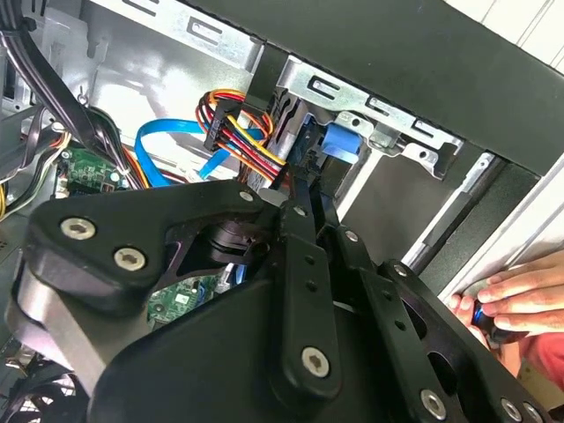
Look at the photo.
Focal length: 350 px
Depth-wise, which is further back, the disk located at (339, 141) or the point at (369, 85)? The more distant is the disk located at (339, 141).
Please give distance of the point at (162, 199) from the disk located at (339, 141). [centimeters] It's about 8.9 centimeters.
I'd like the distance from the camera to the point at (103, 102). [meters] About 0.292 meters.
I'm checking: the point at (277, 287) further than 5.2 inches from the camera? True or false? false
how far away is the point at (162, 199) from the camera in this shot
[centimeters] Roughly 9.0 centimeters from the viewpoint.
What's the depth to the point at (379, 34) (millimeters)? It's about 121 millimeters away.
